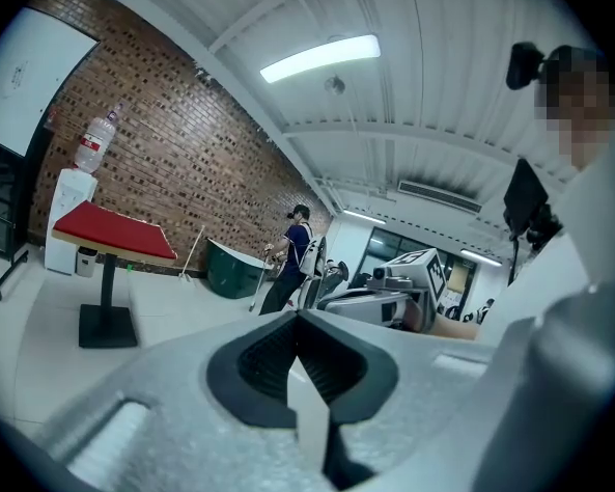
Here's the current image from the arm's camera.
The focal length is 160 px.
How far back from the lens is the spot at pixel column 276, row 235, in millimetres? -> That's 3213 mm.
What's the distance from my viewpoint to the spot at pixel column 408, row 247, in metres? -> Looks like 4.409 m.
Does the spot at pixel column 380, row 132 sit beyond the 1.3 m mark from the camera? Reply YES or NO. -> YES
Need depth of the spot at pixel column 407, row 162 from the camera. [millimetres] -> Estimated at 2080 mm.
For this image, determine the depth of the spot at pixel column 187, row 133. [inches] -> 47.7 in from the camera.
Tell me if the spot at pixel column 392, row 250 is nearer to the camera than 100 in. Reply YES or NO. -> NO
